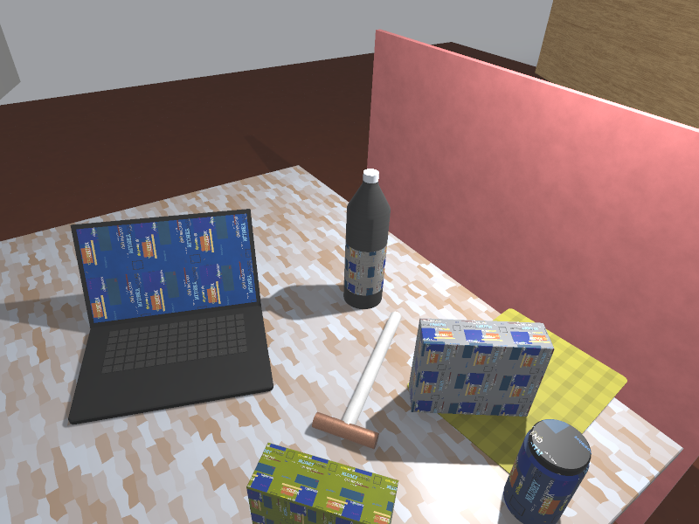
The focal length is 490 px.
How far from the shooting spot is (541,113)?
3.895 ft

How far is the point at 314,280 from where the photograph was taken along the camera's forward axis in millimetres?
1156

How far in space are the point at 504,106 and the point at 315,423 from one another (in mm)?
931

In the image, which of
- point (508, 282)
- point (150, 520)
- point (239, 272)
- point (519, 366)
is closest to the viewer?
point (150, 520)

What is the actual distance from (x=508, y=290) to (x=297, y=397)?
83.0cm

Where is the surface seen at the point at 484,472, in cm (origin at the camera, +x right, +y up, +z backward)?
(21.6, -33.6, -77.9)

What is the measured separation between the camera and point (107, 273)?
975 millimetres

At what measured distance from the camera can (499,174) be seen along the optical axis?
1.352m

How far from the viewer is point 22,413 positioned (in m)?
0.835

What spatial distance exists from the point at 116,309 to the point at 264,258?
361 millimetres

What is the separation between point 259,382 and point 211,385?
0.276ft

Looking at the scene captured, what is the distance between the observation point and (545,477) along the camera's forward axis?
63.5 cm

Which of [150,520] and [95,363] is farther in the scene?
[95,363]

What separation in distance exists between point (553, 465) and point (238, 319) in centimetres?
64.9

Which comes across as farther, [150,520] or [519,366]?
[519,366]

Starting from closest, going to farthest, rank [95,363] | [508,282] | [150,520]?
[150,520] < [95,363] < [508,282]

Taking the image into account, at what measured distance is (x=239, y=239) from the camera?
102.3cm

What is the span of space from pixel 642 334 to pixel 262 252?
0.939 m

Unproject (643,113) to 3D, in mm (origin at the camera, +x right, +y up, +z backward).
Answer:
(607, 308, -1007)

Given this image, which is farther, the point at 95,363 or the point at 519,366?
the point at 95,363

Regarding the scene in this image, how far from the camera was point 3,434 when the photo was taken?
80.2 cm

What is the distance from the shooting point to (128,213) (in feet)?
4.487

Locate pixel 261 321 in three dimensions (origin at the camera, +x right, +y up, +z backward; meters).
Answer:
(-0.184, -0.125, -1.020)
